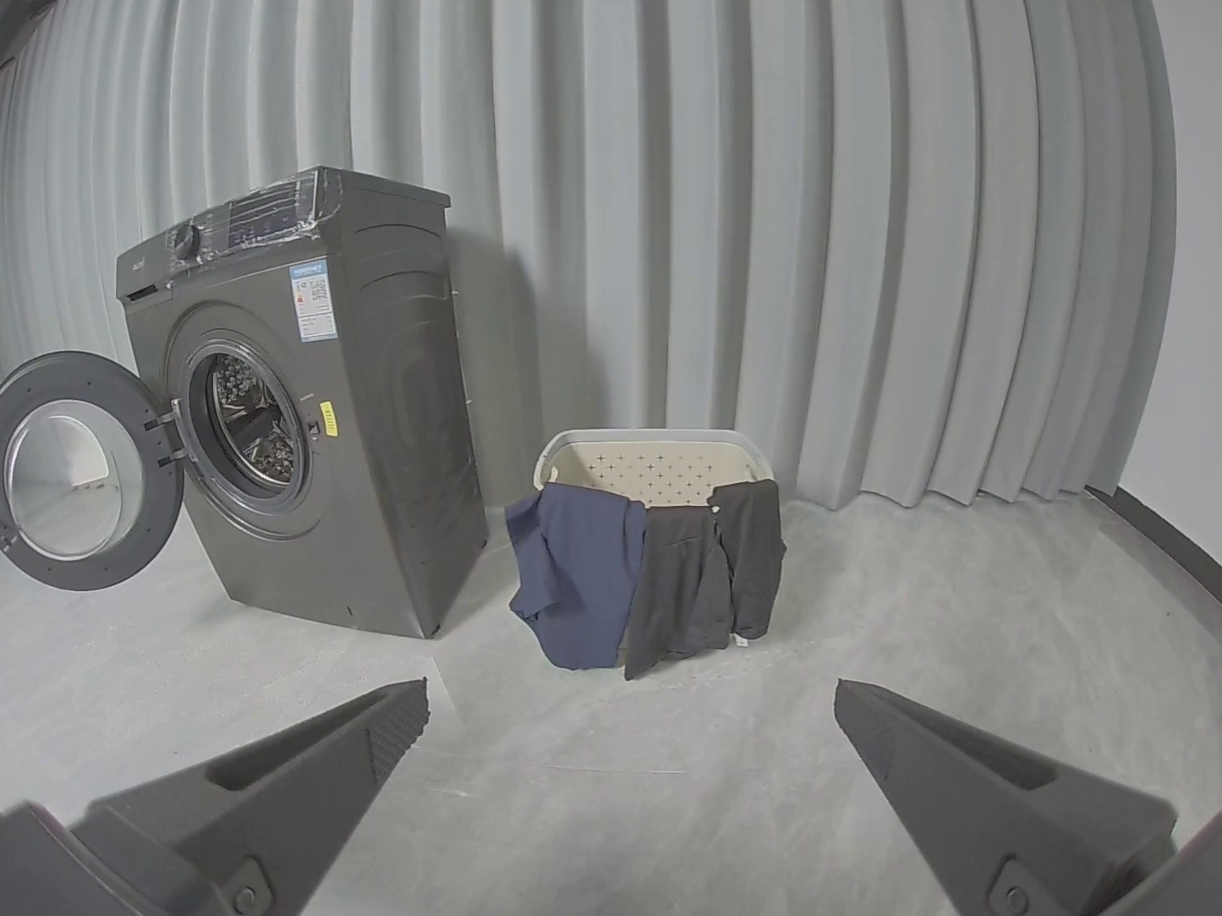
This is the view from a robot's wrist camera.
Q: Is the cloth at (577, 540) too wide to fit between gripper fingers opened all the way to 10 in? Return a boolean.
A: false
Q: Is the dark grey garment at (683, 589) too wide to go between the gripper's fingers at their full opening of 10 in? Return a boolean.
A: false
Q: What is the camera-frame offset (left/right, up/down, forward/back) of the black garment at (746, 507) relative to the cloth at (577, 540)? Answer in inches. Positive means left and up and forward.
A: [-9.9, 1.9, -0.8]
